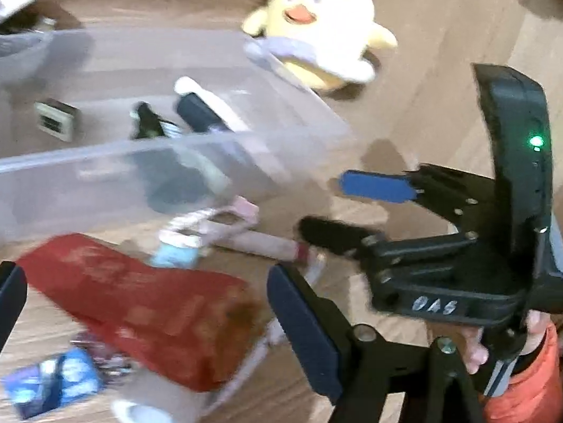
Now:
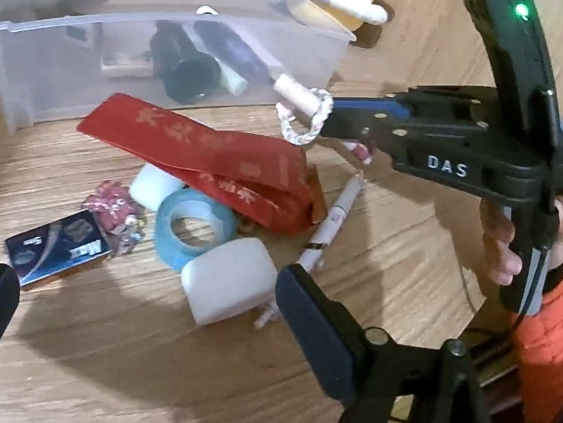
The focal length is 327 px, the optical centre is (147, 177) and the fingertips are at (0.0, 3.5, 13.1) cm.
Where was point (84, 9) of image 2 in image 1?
[59, 86]
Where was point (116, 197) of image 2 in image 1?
[102, 336]
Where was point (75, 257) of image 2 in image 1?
[70, 396]
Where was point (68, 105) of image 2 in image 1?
[48, 218]
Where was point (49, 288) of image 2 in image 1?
[50, 420]
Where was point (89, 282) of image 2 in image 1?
[86, 413]
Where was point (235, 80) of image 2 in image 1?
[217, 178]
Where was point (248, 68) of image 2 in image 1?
[232, 159]
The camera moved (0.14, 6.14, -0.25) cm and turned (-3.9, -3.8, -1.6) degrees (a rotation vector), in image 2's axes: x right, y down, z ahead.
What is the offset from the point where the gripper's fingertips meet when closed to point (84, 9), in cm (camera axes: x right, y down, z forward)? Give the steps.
Same point in image 1: (59, 86)
Lens distortion: too large to triangulate
Depth ≈ 29.3 cm
Right of the camera ≈ -6.4 cm
Down from the camera ≈ -16.9 cm
From the fingertips = (right, down, depth) - fingertips = (-6.4, -16.9, 29.3) - (0.0, 3.5, 13.1) = (-6.4, -20.4, 16.2) cm
Would closing now pinch that exact spot? no
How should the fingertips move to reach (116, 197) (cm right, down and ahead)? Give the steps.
Same point in image 1: (102, 336)
Lens distortion: too large to triangulate
Depth ≈ 16.6 cm
Right of the camera = (x - centre x) × depth / focal length = (116 - 147) × 16.6 / 327 = -1.6 cm
Down from the camera = (y - centre y) × depth / focal length = (197 - 177) × 16.6 / 327 = 1.0 cm
From the fingertips = (right, down, depth) - fingertips = (-1.6, 1.0, 16.6) - (0.0, 3.5, 13.1) = (-1.6, -2.5, 3.5) cm
Would closing now pinch that exact spot? no
